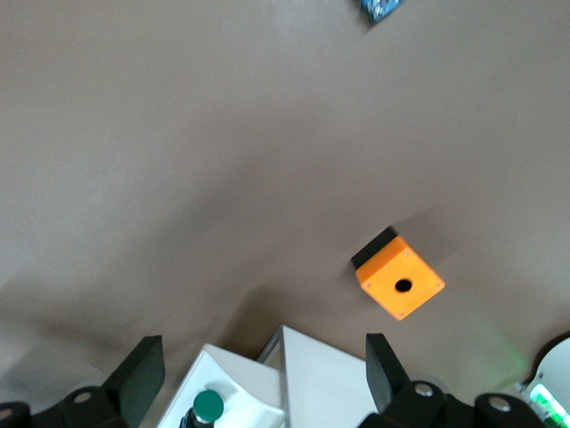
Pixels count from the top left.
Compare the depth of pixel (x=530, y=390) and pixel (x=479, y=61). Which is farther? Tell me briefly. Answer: Pixel (x=530, y=390) is more distant.
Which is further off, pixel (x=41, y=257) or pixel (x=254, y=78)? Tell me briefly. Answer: Pixel (x=41, y=257) is the more distant one.
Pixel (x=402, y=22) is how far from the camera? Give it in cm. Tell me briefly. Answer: I'd say 35.8 centimetres.
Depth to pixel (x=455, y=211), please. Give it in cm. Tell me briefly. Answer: I'd say 44.6 centimetres.
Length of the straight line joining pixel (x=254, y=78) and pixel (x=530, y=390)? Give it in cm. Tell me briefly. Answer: Around 63.6 centimetres, point to point.
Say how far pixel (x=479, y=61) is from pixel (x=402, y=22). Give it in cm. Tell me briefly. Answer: Straight line: 9.9 centimetres.
